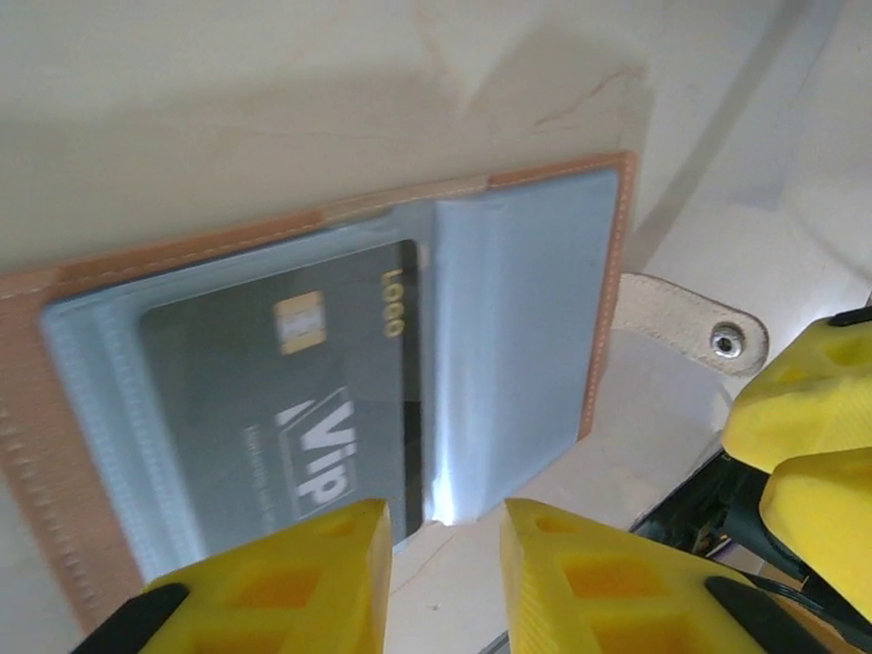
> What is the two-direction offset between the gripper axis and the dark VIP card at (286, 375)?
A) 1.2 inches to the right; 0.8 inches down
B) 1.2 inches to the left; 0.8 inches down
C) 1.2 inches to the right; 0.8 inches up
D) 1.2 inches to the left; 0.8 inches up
D)
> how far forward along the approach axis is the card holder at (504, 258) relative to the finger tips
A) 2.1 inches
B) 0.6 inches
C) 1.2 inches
A)
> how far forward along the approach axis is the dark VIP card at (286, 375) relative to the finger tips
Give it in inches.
0.7 inches
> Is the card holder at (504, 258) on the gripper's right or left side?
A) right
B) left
A)
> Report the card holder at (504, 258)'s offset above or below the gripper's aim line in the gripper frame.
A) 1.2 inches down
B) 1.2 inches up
B)
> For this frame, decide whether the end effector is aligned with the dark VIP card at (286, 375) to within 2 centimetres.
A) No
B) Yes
A)
